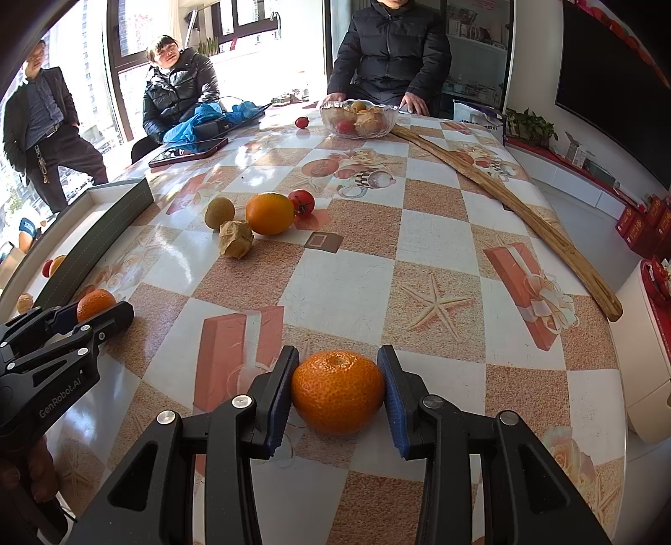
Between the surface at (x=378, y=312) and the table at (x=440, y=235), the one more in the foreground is the surface at (x=378, y=312).
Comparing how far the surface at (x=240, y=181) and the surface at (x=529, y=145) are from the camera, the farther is the surface at (x=529, y=145).
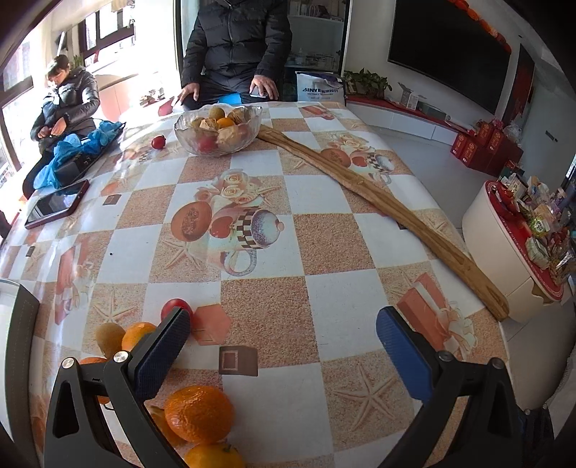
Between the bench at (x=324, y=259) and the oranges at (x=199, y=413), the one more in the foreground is the oranges.
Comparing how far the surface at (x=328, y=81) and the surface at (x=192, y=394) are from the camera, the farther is the surface at (x=328, y=81).
